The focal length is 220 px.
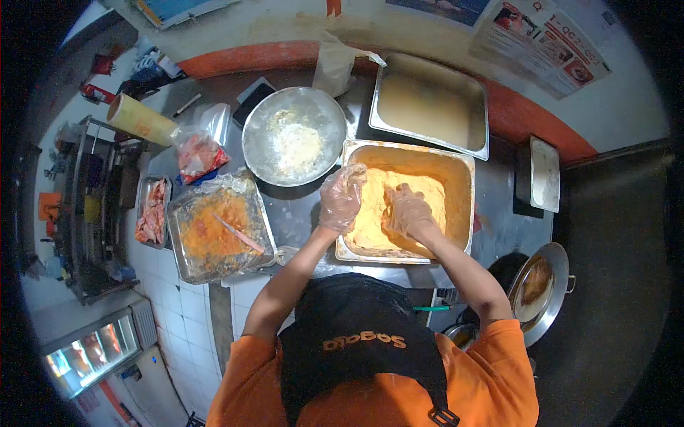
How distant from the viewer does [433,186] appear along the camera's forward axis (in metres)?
0.60

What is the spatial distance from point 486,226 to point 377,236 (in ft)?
2.02

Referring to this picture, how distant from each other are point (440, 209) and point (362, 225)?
233mm

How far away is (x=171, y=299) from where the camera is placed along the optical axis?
4.447 ft

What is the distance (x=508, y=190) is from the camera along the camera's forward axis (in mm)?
852

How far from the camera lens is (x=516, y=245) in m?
0.85

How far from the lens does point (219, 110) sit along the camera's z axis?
1.807 feet

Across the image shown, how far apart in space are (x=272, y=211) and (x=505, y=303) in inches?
24.49

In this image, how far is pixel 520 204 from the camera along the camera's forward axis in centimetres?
84.2

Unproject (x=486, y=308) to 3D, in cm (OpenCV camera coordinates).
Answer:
(26.6, 18.1, 33.1)

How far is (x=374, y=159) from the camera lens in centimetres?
58.1

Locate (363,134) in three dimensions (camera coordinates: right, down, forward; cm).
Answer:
(4.5, -23.9, 61.7)

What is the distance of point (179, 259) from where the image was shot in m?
0.55

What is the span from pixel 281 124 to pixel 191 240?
47.2 centimetres

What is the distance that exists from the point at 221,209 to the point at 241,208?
7.3cm

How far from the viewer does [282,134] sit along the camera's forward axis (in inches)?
23.24

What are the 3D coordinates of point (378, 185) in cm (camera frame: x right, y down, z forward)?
(8.3, -8.0, 59.6)

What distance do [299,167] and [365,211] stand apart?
0.22 metres
